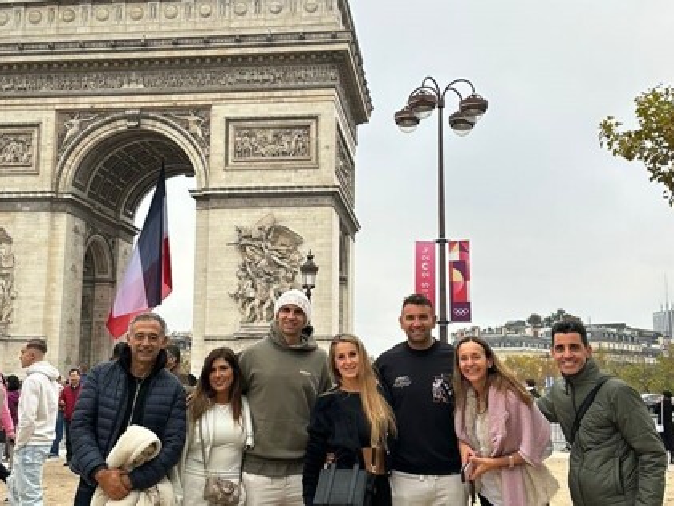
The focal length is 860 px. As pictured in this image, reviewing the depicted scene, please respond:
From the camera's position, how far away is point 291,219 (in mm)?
25316

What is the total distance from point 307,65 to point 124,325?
35.6 feet

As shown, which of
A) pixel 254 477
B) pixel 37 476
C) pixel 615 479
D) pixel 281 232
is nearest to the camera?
pixel 615 479

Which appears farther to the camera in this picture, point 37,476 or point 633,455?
point 37,476

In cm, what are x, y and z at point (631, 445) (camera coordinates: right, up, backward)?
(143, -94, -423)

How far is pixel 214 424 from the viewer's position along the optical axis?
16.2 ft

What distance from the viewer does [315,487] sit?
180 inches

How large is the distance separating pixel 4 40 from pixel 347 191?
12.2 metres

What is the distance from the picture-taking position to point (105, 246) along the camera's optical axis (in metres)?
30.3

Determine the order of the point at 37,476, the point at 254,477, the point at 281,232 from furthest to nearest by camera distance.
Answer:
the point at 281,232, the point at 37,476, the point at 254,477

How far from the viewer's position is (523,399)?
15.2 ft

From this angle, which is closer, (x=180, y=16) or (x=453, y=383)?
(x=453, y=383)

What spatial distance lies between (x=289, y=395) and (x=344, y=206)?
22689 millimetres

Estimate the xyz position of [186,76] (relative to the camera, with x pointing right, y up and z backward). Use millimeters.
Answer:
(-4671, 5494, -26661)

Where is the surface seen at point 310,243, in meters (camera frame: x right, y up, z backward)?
(-0.78, 0.28, -25.13)

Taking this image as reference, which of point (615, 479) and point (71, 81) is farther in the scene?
point (71, 81)

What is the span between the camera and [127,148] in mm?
28363

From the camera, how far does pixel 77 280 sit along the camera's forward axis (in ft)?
88.6

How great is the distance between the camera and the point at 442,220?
41.7ft

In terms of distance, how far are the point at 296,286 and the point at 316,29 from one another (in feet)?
25.6

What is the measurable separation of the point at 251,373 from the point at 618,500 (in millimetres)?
2159

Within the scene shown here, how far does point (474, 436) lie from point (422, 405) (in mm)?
317

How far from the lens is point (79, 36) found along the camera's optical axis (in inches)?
1064
